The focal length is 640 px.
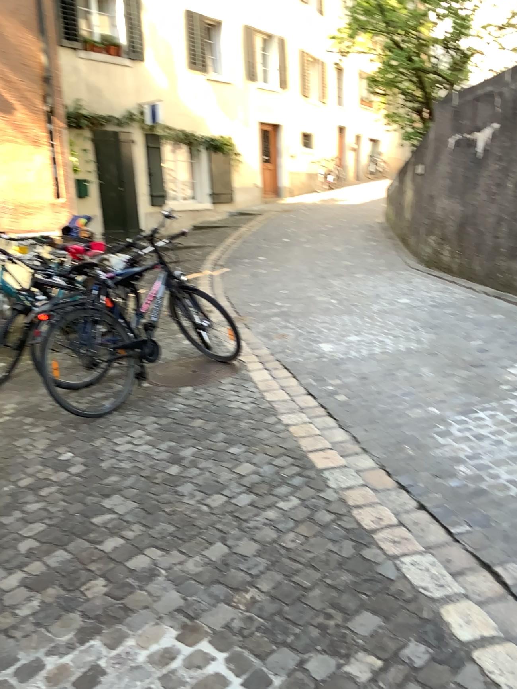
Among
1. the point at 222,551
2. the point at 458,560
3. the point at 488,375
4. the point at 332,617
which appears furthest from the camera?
the point at 488,375

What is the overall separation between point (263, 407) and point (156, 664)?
2132 mm

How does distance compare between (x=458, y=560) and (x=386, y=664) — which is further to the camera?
(x=458, y=560)

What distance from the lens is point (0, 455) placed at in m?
3.64

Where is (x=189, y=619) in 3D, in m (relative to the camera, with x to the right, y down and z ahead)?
(-0.23, 0.91, 2.09)

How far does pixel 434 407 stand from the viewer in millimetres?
3780

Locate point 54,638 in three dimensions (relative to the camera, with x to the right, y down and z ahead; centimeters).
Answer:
(-67, 96, 209)

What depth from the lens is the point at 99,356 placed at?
4.14 metres

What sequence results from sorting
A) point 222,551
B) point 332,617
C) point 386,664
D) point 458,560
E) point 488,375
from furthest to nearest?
1. point 488,375
2. point 222,551
3. point 458,560
4. point 332,617
5. point 386,664

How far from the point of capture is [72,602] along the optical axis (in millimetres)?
2255

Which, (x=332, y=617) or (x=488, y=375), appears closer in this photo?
(x=332, y=617)

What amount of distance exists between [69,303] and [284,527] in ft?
7.54

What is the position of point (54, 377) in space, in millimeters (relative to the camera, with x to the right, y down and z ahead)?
(-1263, 208, 3940)

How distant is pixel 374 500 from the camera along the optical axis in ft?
8.91

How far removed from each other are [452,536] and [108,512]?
1470 millimetres

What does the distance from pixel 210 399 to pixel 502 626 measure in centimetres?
254

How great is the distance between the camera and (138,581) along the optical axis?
2324 millimetres

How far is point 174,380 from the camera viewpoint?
15.1 ft

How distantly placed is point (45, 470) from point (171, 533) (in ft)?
3.58

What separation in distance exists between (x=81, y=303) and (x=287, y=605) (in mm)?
2645

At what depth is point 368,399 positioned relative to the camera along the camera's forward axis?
13.1 feet

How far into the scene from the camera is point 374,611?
2028 millimetres
